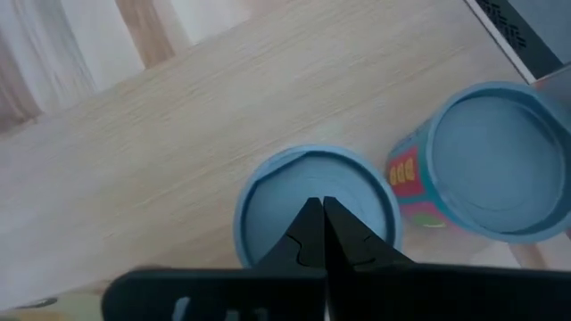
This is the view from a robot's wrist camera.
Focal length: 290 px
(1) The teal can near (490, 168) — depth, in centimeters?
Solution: around 11.4 centimetres
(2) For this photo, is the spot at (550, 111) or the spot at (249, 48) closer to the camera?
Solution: the spot at (550, 111)
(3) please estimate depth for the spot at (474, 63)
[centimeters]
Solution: around 17.9 centimetres
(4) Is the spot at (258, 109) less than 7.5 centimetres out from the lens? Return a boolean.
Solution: false
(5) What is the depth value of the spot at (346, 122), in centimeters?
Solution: around 17.5 centimetres
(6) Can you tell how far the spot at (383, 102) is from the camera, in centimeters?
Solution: around 17.7 centimetres
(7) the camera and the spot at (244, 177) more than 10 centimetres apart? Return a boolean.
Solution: true
